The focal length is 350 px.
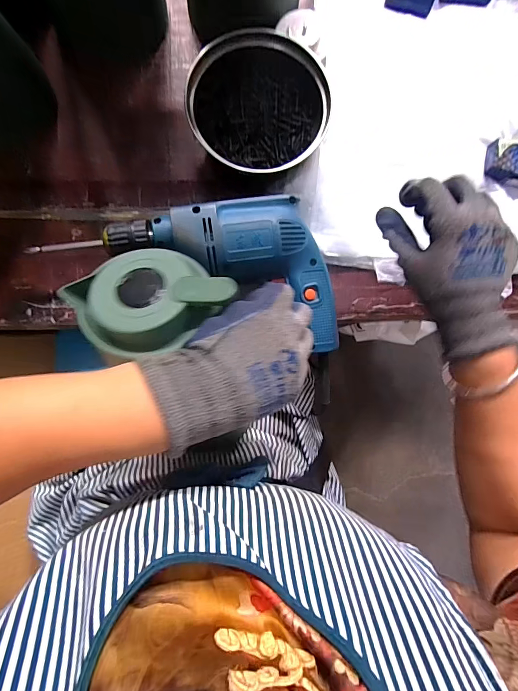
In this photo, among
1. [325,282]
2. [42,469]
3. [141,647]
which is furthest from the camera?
[325,282]

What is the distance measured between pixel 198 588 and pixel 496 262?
31.3 centimetres

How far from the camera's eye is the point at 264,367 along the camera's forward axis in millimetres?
238

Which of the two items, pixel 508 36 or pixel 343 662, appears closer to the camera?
pixel 343 662

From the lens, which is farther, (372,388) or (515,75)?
(372,388)

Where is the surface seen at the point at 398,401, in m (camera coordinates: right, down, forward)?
(0.449, 0.181, 1.128)

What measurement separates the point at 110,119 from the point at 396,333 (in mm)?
559

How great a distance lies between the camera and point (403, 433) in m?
1.112

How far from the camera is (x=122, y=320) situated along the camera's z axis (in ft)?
0.784

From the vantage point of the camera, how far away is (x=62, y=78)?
41.7 cm

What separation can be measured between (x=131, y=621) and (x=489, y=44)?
67.3 centimetres

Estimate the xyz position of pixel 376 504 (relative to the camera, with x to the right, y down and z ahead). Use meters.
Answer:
(0.368, 0.499, 1.103)

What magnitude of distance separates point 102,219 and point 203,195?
124mm

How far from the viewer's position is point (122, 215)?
0.413 m

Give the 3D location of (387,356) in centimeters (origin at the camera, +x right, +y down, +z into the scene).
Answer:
(42.1, 3.7, 115.3)

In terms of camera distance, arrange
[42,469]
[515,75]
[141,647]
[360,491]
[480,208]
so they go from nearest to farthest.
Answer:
[141,647], [42,469], [480,208], [515,75], [360,491]

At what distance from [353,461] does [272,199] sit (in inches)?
39.11

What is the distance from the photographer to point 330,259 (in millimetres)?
423

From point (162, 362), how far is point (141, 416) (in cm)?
3.5

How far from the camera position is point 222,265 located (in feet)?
1.204

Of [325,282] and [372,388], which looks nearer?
[325,282]

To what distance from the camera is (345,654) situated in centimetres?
17.2

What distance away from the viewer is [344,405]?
1186 millimetres
